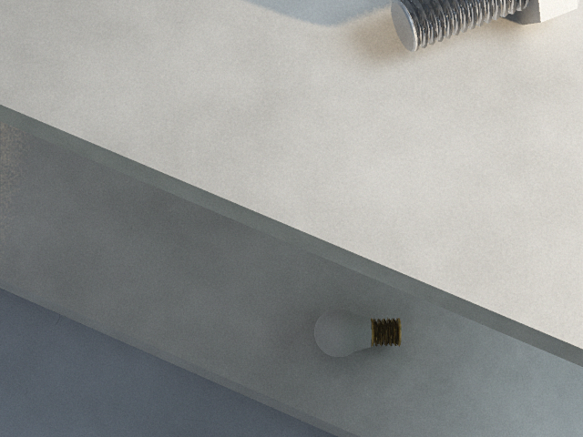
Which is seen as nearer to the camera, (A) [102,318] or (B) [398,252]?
(B) [398,252]

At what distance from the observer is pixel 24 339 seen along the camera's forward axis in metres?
0.736

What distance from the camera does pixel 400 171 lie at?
1.731 ft

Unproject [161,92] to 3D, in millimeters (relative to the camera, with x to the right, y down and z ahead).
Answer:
(-46, -45, 538)

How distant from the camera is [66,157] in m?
0.758

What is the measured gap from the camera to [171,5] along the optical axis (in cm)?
55.3

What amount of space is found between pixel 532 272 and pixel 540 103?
65 millimetres

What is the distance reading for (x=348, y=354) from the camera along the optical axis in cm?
70.8

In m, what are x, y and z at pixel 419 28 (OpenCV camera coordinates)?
(0.045, -0.066, 0.527)

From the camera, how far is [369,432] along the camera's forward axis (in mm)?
704

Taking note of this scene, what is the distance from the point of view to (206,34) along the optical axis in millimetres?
548

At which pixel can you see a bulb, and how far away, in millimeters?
[353, 332], 702 millimeters

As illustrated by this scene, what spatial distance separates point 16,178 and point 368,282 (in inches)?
7.17

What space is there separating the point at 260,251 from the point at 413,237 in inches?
9.02

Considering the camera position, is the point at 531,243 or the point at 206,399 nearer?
the point at 531,243

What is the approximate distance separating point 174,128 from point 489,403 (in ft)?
0.830

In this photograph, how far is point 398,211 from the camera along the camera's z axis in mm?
522
